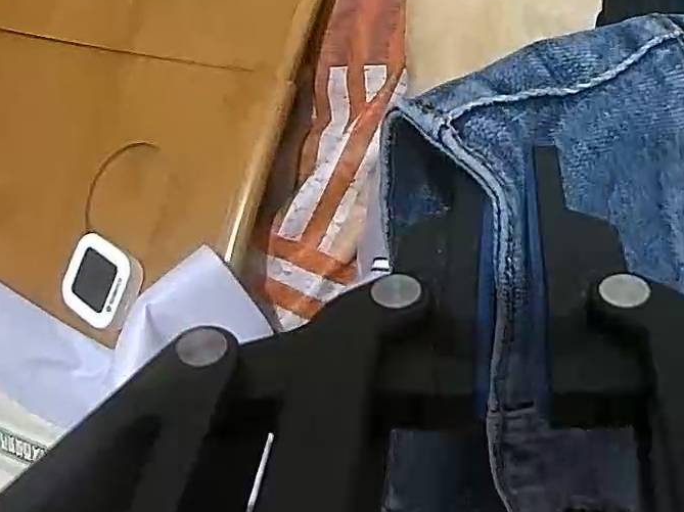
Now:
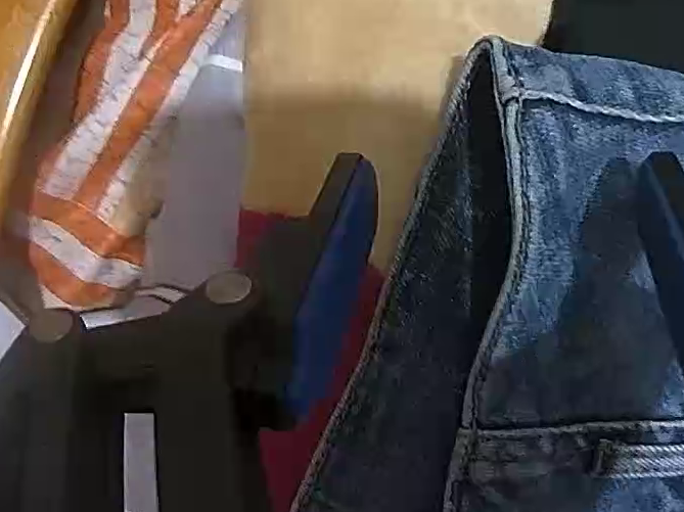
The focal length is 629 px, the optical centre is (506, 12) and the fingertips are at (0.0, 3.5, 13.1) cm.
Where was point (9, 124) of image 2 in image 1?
[253, 177]
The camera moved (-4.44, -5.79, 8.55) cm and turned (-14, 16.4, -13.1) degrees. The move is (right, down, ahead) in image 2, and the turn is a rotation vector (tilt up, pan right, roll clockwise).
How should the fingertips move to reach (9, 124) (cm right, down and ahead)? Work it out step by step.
Same point in image 1: (253, 177)
Lens distortion: too large to triangulate
Estimated depth ≈ 15.1 cm
Right of the camera ≈ -15.8 cm
Down from the camera ≈ 3.6 cm
Offset = (right, down, depth) - fingertips = (-15.8, 3.6, 15.1) - (0.0, 3.5, 13.1) = (-15.8, 0.1, 2.0) cm
Is that point where the fingertips would close? no
